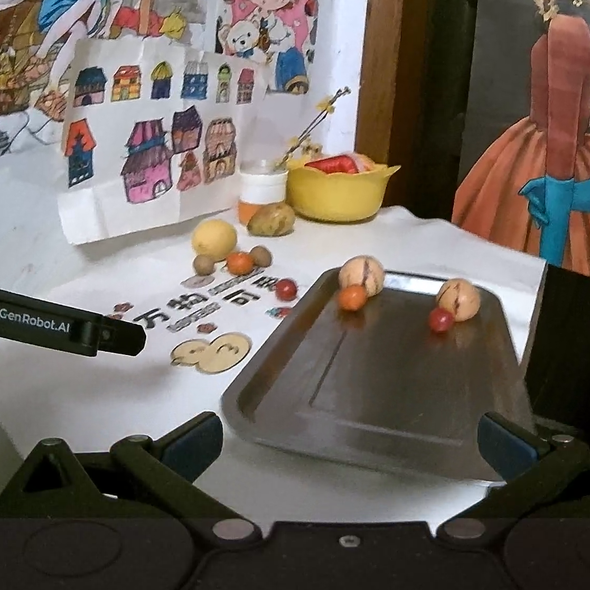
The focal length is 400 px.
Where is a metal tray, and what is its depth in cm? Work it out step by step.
Location: (364, 389)
Edges: (258, 350), (526, 392)
Span in pixels = sqrt((526 - 258)**2 + (392 - 350)**2) = 271 px
Real span ~ 21.2 cm
Distance from the camera = focal length * real span / span in pixels = 400 * 21.2 / 271 = 31.3 cm
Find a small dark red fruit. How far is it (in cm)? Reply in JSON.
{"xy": [440, 319], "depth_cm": 36.6}
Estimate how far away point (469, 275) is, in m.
0.520
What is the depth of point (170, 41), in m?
0.392
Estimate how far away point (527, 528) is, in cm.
5.2
